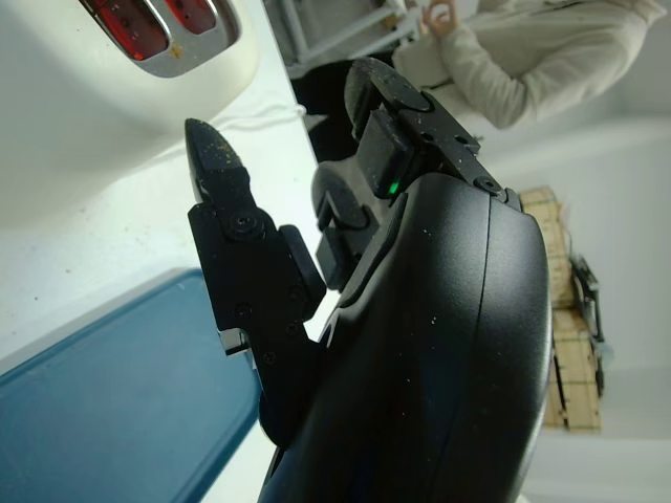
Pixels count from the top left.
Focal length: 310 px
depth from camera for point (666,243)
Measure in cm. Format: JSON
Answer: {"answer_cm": 259.2}
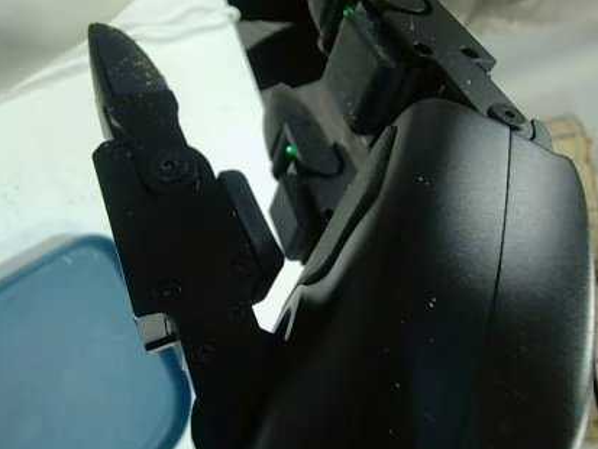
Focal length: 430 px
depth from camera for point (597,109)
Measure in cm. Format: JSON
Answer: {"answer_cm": 294.3}
